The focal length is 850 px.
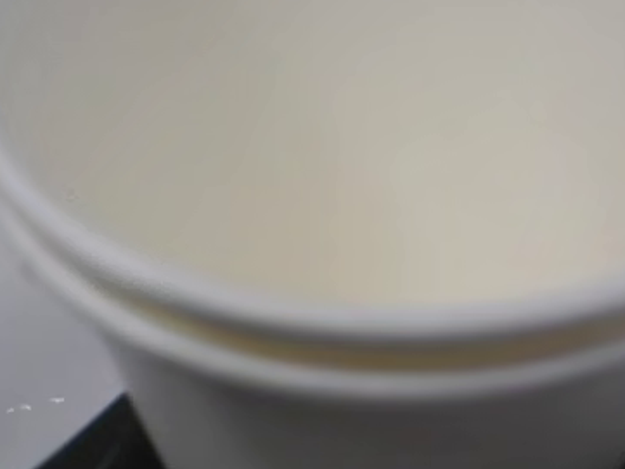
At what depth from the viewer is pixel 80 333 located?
8.23 inches

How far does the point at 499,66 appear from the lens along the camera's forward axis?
113 millimetres

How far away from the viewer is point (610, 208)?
107 mm

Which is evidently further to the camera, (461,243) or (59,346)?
(59,346)

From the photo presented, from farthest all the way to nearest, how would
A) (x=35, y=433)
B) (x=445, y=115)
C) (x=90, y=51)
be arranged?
1. (x=35, y=433)
2. (x=445, y=115)
3. (x=90, y=51)

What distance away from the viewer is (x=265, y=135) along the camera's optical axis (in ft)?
0.385

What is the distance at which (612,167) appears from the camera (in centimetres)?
10.6

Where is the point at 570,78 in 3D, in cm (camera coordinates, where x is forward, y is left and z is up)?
(10.7, -3.3, 2.0)

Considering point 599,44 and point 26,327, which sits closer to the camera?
point 599,44

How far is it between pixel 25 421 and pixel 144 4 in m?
0.121

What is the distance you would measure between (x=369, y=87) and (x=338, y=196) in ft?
0.059

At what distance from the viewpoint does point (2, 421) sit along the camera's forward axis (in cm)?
19.0

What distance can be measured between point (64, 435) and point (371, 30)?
117 mm

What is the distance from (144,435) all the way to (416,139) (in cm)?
5.6

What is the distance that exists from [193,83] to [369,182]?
0.033m

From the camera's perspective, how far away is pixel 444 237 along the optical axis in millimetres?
132

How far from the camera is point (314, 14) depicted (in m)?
0.111

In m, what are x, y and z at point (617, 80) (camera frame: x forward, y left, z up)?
(0.102, -0.037, 0.019)

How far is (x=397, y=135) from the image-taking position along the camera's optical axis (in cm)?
12.3

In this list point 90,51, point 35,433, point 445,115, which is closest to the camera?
point 90,51

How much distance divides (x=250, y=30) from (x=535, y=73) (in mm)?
38

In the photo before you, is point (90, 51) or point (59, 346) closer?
point (90, 51)

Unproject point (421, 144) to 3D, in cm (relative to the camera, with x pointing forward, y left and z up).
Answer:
(12.3, -1.6, 1.3)
